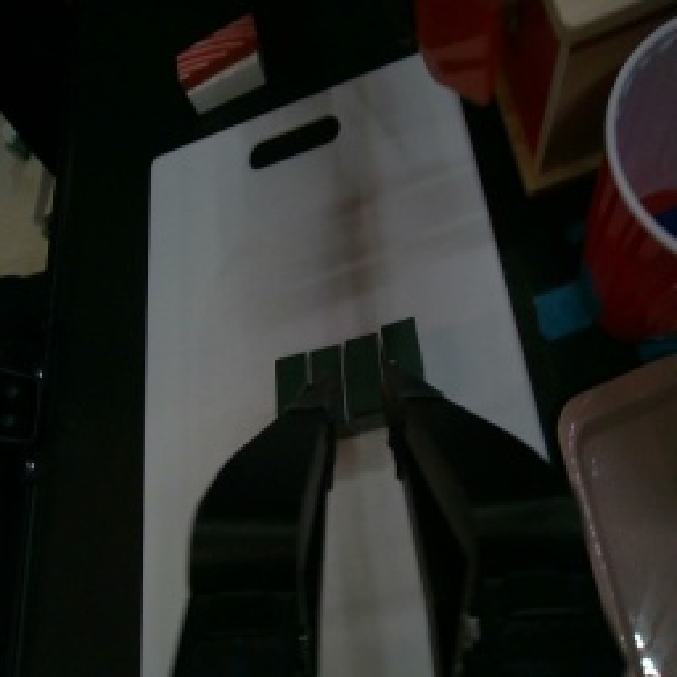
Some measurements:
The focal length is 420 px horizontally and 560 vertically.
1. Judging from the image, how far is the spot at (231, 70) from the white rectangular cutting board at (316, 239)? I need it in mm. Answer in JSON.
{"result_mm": 156}
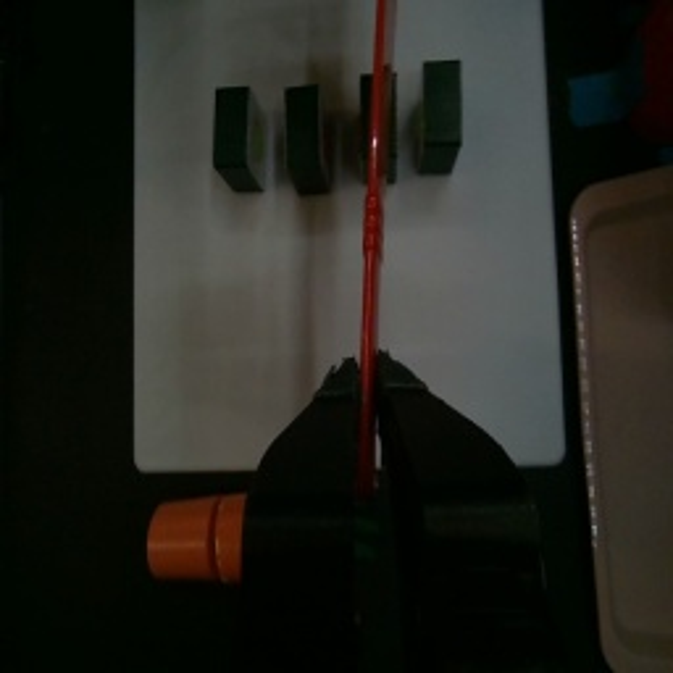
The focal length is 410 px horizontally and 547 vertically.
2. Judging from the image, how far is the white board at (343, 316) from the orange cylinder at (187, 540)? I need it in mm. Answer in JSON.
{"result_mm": 137}
